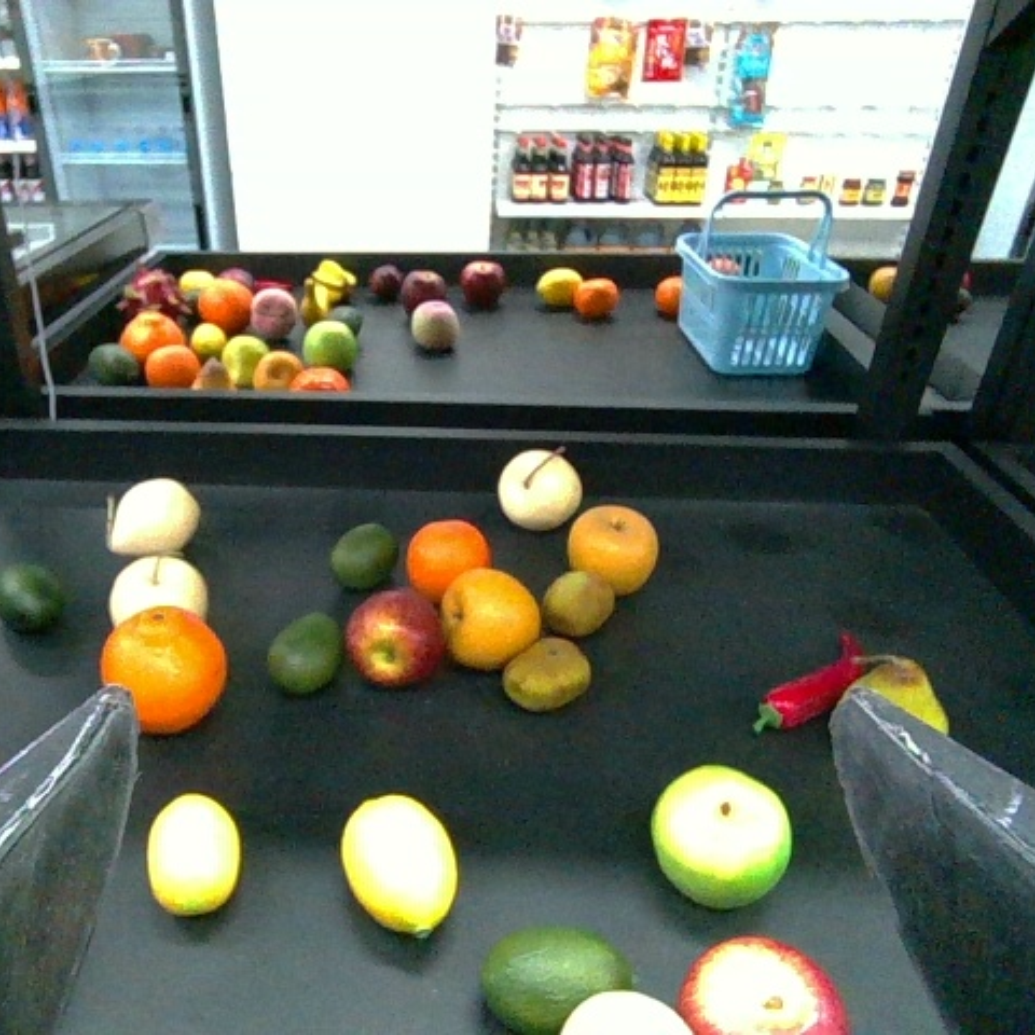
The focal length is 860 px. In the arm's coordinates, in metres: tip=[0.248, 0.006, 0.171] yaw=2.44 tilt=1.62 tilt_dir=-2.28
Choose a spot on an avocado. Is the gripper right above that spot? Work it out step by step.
Avocado: pixel (555, 975)
Spot straight below the gripper: below the picture
Error right in the picture ≈ 0.061 m
Error up in the picture ≈ 0.222 m
Picture right, in the arm's axes = (cos(yaw), sin(yaw)) = (cos(2.44), sin(2.44)) = (-0.764, 0.645)
Picture up, in the arm's axes = (-sin(yaw), cos(yaw)) = (-0.645, -0.764)
Move = error right · picture right + error up · picture up = 0.061 · (-0.764, 0.645) + 0.222 · (-0.645, -0.764) = (-0.190, -0.130) m
Goal = tip + move = (0.248, 0.006) + (-0.190, -0.130) = (0.058, -0.124) m
Distance to move = √((-0.190)² + (-0.130)²) = 0.230 m
Lined up (within 0.02 m)? 0.230 ≥ 0.02, so no
